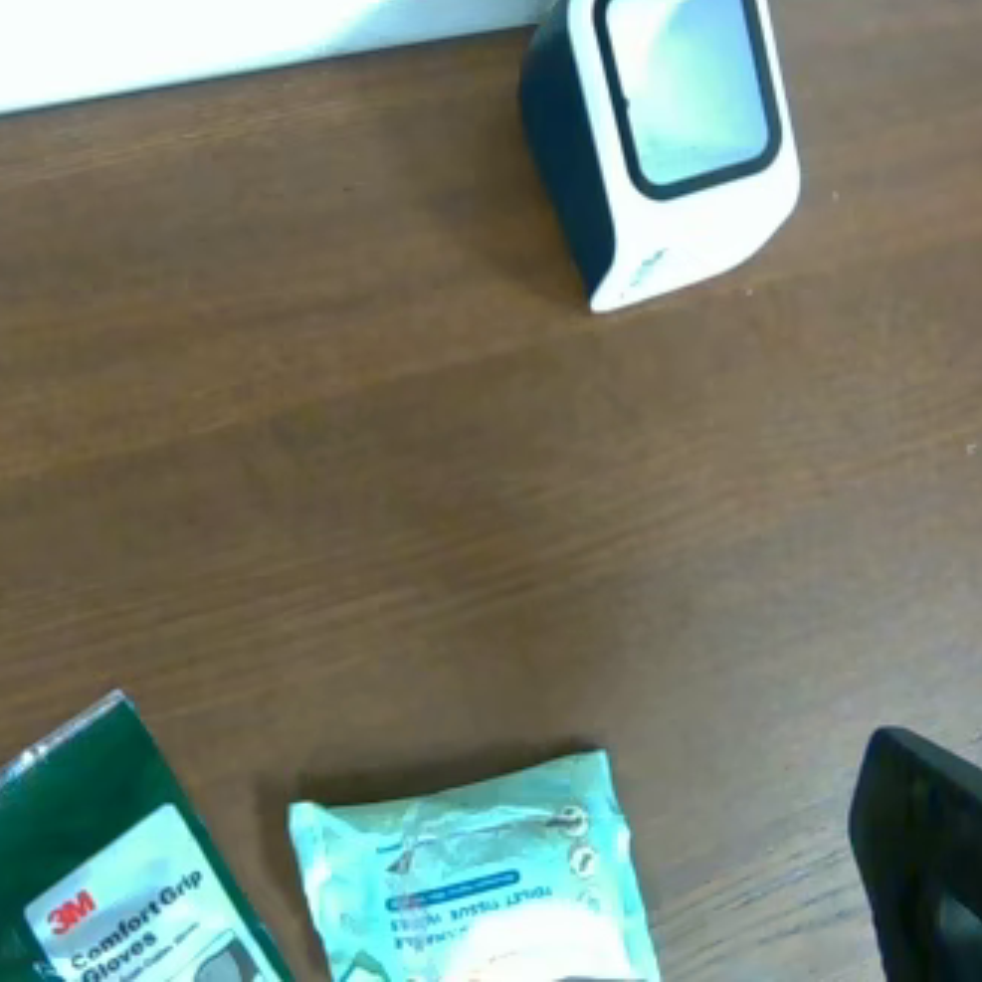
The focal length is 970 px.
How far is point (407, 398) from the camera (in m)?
0.405
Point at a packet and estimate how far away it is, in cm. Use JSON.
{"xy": [470, 882], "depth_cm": 34.0}
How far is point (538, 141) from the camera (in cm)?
43.0
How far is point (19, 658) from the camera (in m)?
0.356
